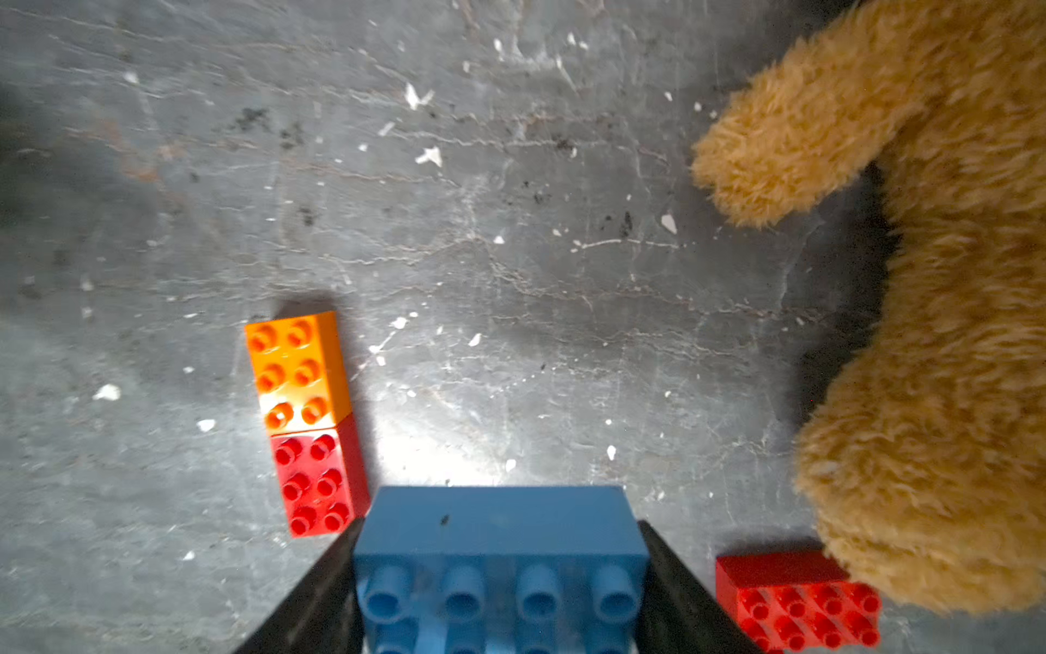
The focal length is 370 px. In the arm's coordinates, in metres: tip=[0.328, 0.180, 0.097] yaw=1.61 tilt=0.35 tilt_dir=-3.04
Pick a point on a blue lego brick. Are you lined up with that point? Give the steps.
Blue lego brick: at (498, 571)
Where the gripper would land: (507, 537)
Gap right in the picture ~ -0.002 m
Gap up in the picture ~ 0.007 m, ignoring height (the point only appears below the landing spot because of the viewpoint)
Picture right, in the arm's axes = (cos(yaw), sin(yaw)) = (cos(1.61), sin(1.61)) = (-0.039, 0.999)
Picture up, in the arm's axes = (-sin(yaw), cos(yaw)) = (-0.999, -0.039)
Move = gap right * picture right + gap up * picture up = -0.002 * (-0.039, 0.999) + 0.007 * (-0.999, -0.039) = (-0.007, -0.002) m
New position = tip + move = (0.328, 0.180) + (-0.007, -0.002) = (0.321, 0.178) m
Distance to move = sqrt((-0.007)**2 + (-0.002)**2) = 0.007 m
Lined up (within 0.02 m)? 0.007 < 0.02, so yes
